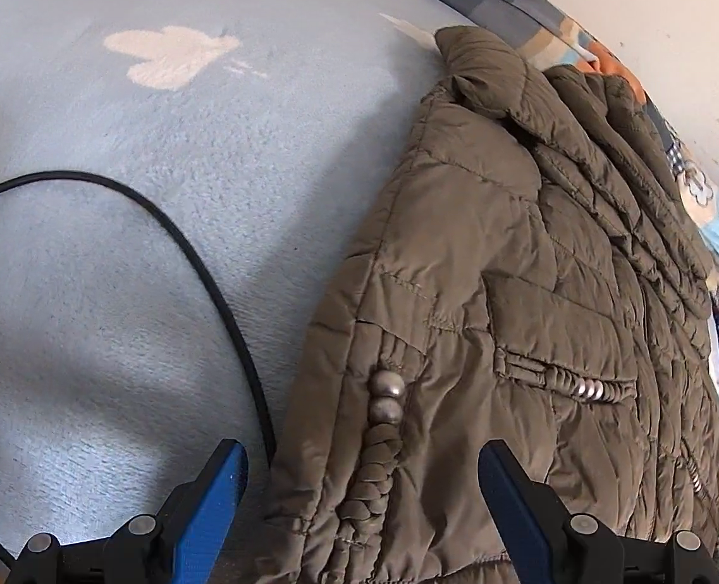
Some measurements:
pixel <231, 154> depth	17.4 centimetres.
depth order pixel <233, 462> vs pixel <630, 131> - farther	Pixel <630, 131>.
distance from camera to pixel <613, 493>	14.9 centimetres.
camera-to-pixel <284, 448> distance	10.6 centimetres.
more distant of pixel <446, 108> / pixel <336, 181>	Pixel <446, 108>.
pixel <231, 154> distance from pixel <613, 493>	25.4 centimetres.
